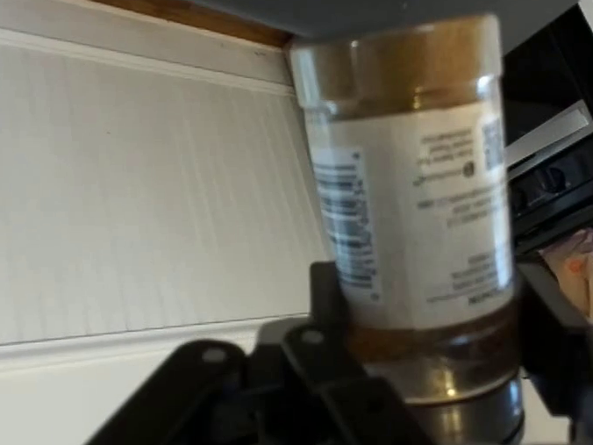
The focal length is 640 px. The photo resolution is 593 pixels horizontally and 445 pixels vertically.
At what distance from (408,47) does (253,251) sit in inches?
61.75

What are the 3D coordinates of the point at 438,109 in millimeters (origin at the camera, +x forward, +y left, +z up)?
(125, -28, 22)

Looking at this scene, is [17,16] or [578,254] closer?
[578,254]

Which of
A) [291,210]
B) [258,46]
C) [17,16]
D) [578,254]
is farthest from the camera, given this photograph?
[258,46]

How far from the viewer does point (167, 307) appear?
145.9 cm

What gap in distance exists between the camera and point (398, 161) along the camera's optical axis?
5.04 inches

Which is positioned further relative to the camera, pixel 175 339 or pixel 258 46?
pixel 258 46

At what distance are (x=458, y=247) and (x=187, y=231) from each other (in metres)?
1.47

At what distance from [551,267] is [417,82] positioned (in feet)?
4.60

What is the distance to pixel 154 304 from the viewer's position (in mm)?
1444

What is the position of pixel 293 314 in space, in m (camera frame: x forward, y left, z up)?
(1.682, 0.007, -0.241)

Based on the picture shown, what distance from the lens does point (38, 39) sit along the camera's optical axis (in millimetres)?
1545

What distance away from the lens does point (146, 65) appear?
1724mm

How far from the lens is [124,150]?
61.29 inches

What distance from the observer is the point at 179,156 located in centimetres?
165.4

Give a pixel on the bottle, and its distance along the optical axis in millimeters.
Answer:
(414,200), 130 millimeters

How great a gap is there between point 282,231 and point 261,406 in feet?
5.42

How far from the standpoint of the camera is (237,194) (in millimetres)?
1725
